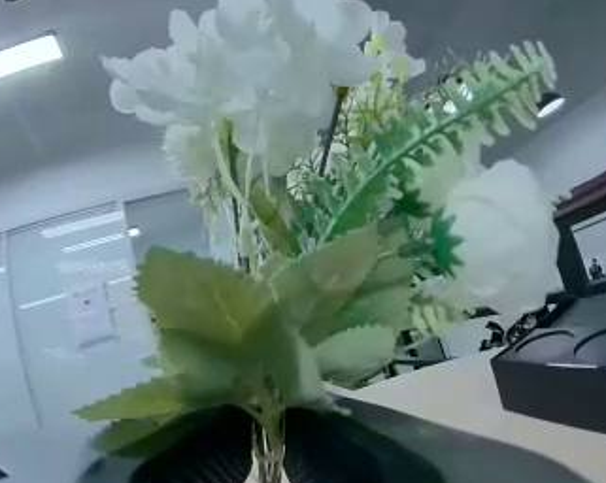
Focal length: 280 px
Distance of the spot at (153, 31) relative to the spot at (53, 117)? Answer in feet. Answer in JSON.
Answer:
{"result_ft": 4.0}
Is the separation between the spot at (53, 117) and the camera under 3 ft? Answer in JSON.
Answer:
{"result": false}
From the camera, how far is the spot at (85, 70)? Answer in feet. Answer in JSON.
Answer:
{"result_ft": 6.0}
